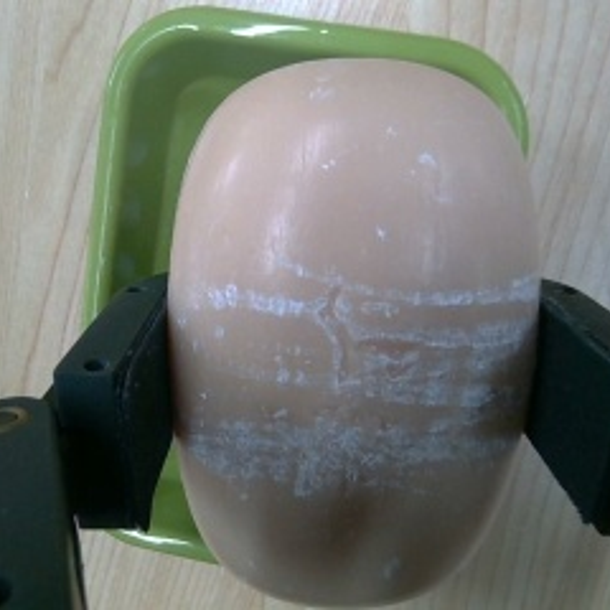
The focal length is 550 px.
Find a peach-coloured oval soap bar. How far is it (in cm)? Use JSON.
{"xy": [352, 291], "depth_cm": 6.8}
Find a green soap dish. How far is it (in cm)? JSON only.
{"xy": [199, 49], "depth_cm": 12.1}
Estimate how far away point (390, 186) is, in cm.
6.7
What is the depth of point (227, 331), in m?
0.07
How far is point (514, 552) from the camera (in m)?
0.17
